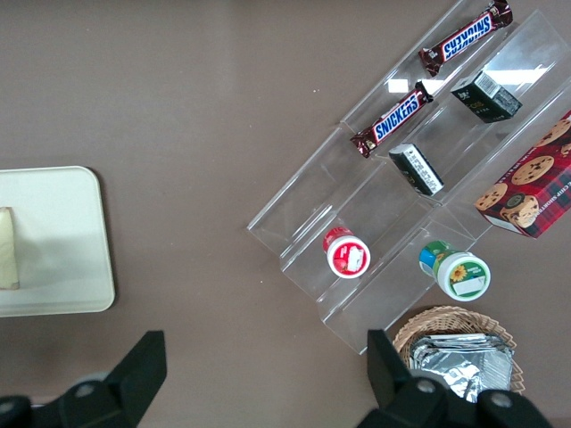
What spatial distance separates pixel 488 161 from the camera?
0.45 meters

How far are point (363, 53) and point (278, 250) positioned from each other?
1.134 feet

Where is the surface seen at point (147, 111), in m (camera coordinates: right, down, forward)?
(-0.231, -0.162, 0.574)

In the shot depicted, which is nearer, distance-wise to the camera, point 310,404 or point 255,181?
point 255,181

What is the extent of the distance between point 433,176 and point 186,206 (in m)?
0.39

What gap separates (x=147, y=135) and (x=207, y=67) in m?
0.15

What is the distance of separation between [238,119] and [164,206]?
19.2 centimetres

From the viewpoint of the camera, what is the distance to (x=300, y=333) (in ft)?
2.07

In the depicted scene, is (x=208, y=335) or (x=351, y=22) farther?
(x=208, y=335)

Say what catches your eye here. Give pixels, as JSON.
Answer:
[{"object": "sandwich", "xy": [7, 249]}, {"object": "tray", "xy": [53, 242]}]

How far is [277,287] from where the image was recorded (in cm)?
61.7

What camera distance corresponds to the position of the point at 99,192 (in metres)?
0.59

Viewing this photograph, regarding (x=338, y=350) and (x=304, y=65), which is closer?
(x=304, y=65)

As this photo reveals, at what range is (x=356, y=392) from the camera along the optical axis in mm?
650

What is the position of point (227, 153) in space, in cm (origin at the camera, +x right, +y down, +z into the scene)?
(-10.5, -9.5, 58.2)

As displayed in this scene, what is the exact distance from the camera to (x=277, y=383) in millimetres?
647

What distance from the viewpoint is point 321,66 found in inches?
22.08

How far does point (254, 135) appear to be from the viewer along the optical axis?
0.58 metres
